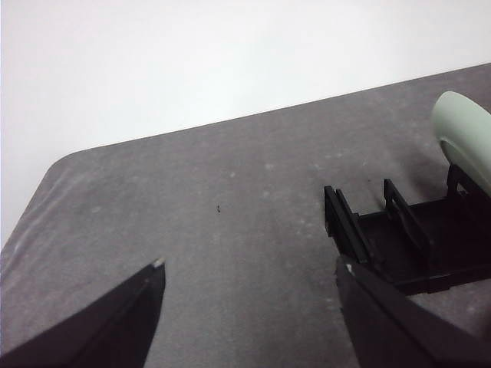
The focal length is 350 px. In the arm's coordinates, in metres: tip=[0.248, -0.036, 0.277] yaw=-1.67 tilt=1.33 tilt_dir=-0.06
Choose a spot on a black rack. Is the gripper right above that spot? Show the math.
Black rack: pixel (428, 247)
Where the gripper would land: below the image
Error right in the image ≈ 0.142 m
Error up in the image ≈ 0.162 m
Image right, in the arm's axes = (cos(yaw), sin(yaw)) = (cos(-1.67), sin(-1.67)) = (-0.099, -0.995)
Image up, in the arm's axes = (-sin(yaw), cos(yaw)) = (0.995, -0.099)
Move = error right × image right + error up × image up = 0.142 × (-0.099, -0.995) + 0.162 × (0.995, -0.099) = (0.147, -0.157) m
New position = tip + move = (0.248, -0.036) + (0.147, -0.157) = (0.395, -0.193) m
Length of the move = √(0.147² + (-0.157)²) = 0.215 m
Lined up (within 0.02 m)? 0.215 ≥ 0.02, so no
